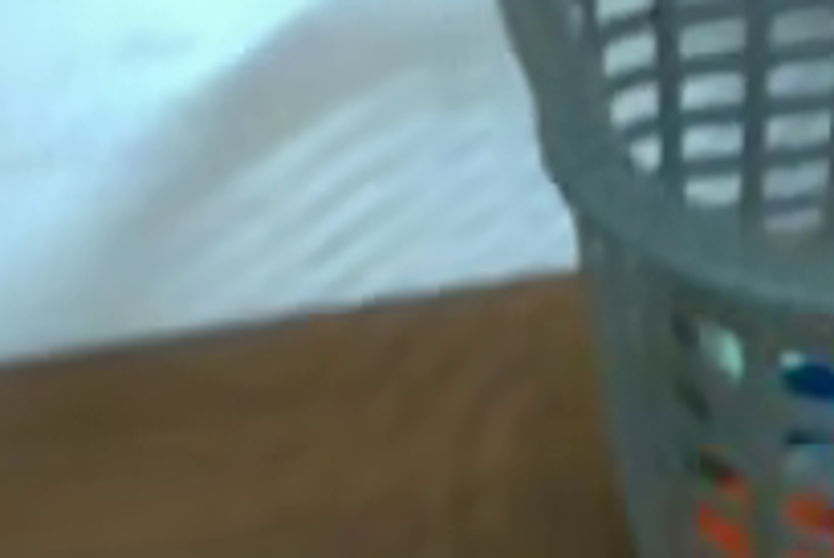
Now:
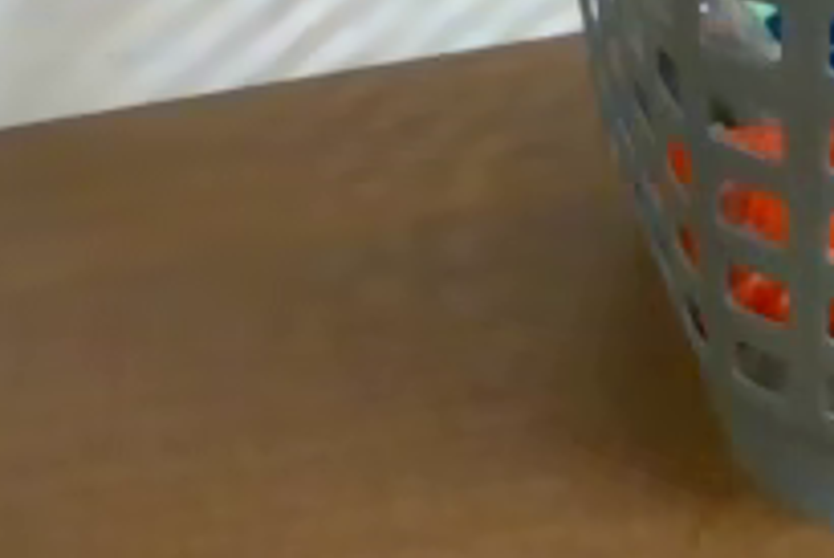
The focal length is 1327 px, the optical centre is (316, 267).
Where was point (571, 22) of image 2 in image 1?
[580, 258]
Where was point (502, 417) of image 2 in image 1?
out of view
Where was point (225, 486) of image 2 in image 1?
out of view
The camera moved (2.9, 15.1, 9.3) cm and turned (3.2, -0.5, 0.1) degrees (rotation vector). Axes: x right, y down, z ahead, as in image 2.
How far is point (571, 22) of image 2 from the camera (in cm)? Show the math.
Match in image 1: (580, 258)
Lens distortion: small
With the camera's turn undone = (580, 258) rotated by (-3.2, 0.5, -0.1) degrees = (592, 332)
Disparity in y = 332 − 22 = 310 px
Pixels from centre = 332 − 267 = 65 px
Depth = (focal length × move down − pixels from centre × move ahead) ÷ disparity = (1327 × 15.1 − 65 × 9.3) ÷ 310 = (20037.7 − 604.5) ÷ 310 = 19433.2 ÷ 310 = 62.7 cm
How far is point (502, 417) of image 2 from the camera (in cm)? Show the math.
Match in image 1: out of view, so can't triangulate
Estimated depth ≈ 39.6 cm
